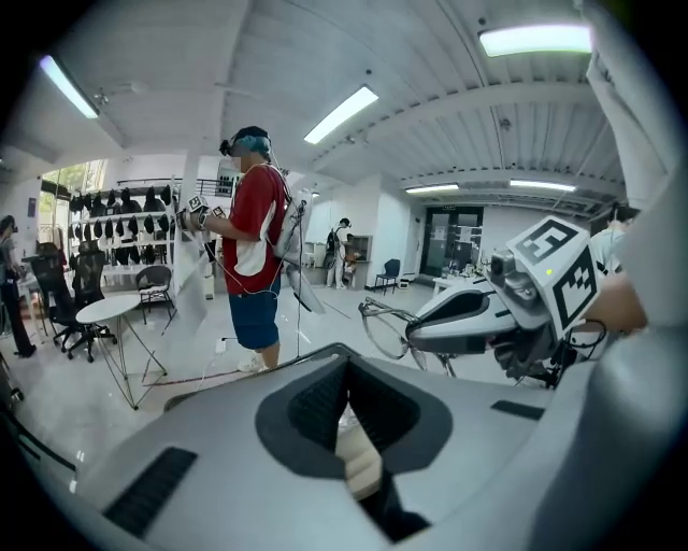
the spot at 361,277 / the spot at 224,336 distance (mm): 2893
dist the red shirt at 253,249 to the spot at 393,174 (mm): 3836
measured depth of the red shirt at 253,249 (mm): 717
